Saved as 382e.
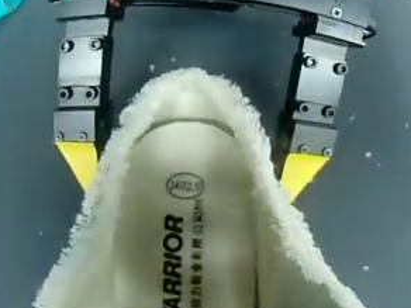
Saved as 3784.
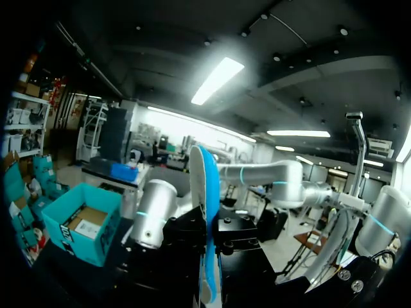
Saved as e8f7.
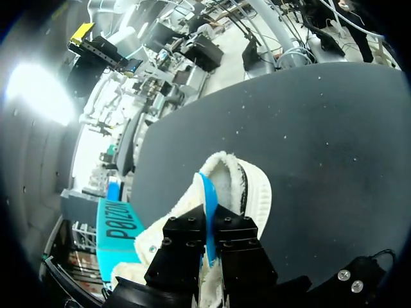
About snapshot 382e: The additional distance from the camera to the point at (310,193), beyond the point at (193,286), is 3.9 cm.
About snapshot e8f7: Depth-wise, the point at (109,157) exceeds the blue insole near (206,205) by 370.4 cm.
